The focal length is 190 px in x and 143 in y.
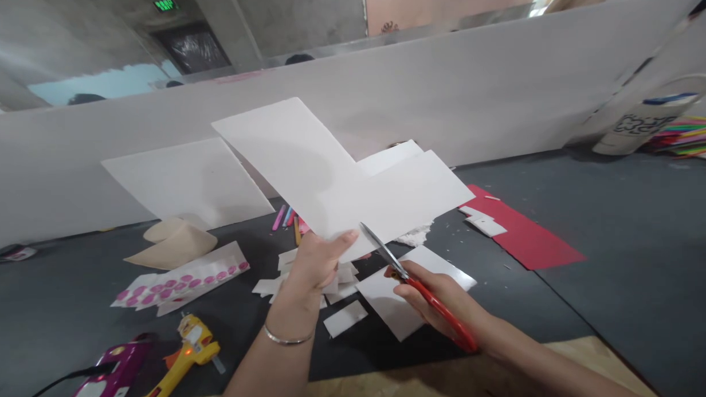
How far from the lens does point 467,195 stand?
28.8 centimetres

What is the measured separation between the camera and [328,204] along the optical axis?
0.26m

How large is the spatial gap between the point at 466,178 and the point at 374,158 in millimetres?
437

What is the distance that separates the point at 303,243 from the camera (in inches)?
9.50

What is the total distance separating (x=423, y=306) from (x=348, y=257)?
0.10 m

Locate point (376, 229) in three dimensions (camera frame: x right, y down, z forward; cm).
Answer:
(3.1, 5.7, 25.9)

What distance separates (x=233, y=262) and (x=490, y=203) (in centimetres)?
64.4

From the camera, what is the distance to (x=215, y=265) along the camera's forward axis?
0.40 meters

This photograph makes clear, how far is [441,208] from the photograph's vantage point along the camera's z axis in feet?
0.92

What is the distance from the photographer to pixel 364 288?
33.3 centimetres

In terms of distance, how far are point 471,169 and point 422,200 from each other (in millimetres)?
464

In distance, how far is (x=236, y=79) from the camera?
1.145 ft

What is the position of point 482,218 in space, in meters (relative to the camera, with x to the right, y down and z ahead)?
(0.288, 0.059, 0.436)

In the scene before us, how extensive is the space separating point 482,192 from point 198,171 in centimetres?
73.4

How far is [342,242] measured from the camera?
0.757 ft

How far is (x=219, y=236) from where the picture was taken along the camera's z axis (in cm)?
49.5

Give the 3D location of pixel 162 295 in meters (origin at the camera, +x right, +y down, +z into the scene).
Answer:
(-0.337, 0.227, 0.300)
